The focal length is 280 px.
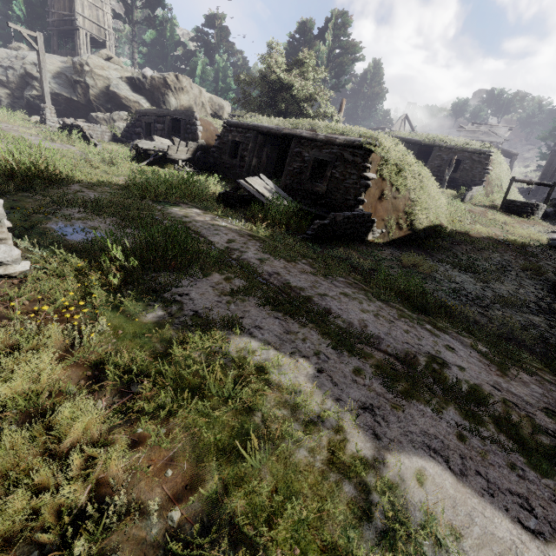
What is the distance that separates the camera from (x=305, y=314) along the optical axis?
12.7 ft

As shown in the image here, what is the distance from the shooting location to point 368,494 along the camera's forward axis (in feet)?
6.26

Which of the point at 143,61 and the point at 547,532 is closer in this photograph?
the point at 547,532

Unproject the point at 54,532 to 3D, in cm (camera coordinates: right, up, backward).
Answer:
(-112, -128, -140)

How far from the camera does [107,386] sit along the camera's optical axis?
7.52 feet

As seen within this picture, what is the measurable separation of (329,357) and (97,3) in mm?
36707

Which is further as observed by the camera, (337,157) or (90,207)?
(337,157)

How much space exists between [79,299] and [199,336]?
1.38 m

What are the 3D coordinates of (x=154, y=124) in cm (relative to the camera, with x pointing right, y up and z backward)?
(-747, 926, -1678)

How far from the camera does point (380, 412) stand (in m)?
2.54

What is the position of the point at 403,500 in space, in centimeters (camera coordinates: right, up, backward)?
(86, -153, -190)

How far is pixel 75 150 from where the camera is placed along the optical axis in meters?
10.4

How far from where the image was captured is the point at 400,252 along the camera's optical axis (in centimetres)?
909

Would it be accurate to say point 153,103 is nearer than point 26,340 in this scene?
No

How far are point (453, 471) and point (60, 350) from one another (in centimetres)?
342

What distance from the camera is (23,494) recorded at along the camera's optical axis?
1433 millimetres

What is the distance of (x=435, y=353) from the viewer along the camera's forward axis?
3.73 meters

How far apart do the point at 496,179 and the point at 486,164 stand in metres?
1.58

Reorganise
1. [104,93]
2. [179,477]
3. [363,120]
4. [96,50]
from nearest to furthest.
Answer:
[179,477] < [104,93] < [96,50] < [363,120]

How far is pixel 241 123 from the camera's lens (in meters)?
13.2

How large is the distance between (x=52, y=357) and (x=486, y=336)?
232 inches

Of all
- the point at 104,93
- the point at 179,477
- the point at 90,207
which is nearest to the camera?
the point at 179,477

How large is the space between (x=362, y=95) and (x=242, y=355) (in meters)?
63.3
